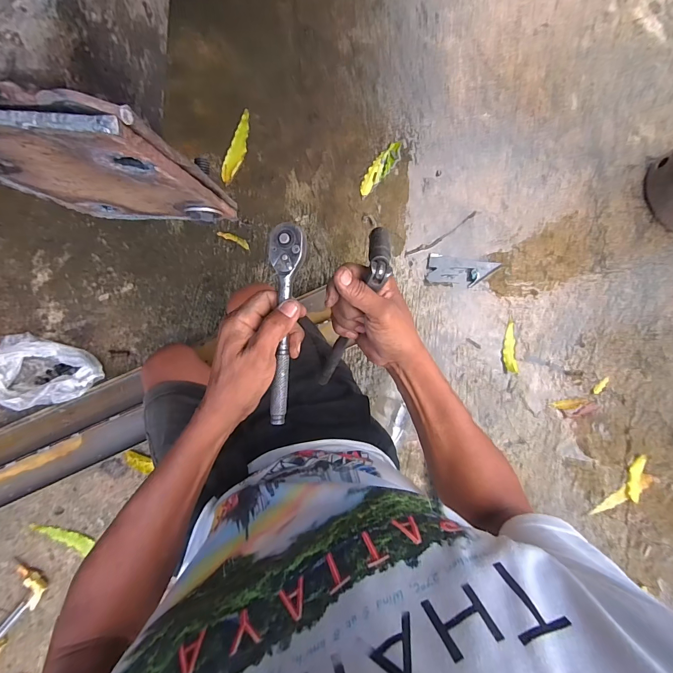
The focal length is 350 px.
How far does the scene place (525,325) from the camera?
867 millimetres

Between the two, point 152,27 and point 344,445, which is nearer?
point 152,27

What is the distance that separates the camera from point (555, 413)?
0.84 metres

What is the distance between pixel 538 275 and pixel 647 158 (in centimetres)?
46.3

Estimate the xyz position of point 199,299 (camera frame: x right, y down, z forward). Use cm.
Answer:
(-31.6, -8.5, 80.7)

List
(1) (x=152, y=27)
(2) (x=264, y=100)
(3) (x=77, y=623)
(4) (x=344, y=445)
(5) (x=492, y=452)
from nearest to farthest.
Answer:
1. (1) (x=152, y=27)
2. (3) (x=77, y=623)
3. (5) (x=492, y=452)
4. (4) (x=344, y=445)
5. (2) (x=264, y=100)

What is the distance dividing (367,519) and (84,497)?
0.77 meters

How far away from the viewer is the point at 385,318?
0.34 metres

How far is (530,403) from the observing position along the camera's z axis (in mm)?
845

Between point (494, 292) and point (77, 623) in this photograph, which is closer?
point (77, 623)

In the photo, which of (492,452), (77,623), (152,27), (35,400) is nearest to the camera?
(152,27)

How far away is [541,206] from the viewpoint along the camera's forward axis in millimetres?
906

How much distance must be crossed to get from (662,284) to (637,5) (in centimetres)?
77.0

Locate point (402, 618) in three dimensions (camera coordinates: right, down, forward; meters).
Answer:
(0.037, 0.158, 0.195)

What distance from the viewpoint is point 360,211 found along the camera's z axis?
86.6cm

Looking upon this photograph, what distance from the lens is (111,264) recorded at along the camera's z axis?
2.610ft

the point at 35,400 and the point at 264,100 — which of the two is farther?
the point at 264,100

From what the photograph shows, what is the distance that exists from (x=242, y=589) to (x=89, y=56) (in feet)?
1.07

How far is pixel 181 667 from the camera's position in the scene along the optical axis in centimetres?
20.4

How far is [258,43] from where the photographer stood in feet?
2.89

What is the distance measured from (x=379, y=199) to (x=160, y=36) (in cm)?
70.6

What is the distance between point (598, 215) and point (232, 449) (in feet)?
3.44

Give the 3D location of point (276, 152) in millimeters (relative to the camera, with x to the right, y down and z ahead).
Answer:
(-146, -449, 856)
